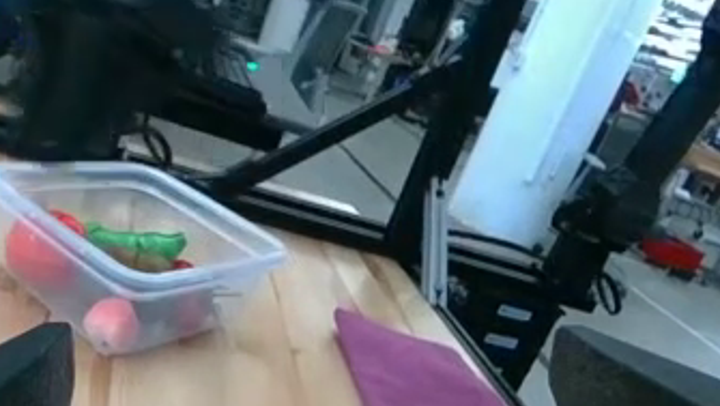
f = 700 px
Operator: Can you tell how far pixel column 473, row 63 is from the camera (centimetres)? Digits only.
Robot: 73.9
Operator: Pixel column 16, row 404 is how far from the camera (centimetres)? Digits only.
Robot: 7.8
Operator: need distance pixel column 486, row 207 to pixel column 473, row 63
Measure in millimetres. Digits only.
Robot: 3290
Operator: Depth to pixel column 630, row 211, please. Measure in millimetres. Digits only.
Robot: 885
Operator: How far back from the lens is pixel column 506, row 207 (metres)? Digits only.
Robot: 3.955
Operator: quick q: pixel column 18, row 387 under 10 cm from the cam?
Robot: Yes
